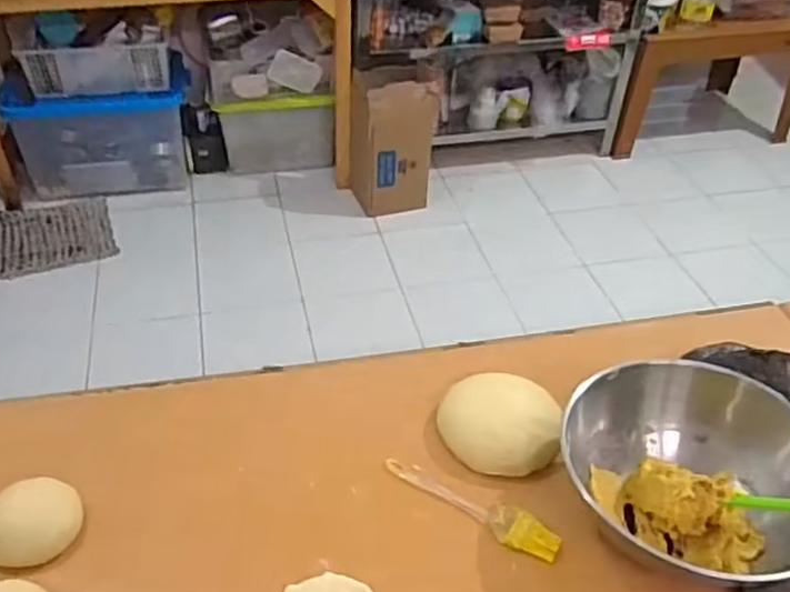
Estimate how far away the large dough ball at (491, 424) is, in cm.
86.3
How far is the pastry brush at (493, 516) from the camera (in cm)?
79.9
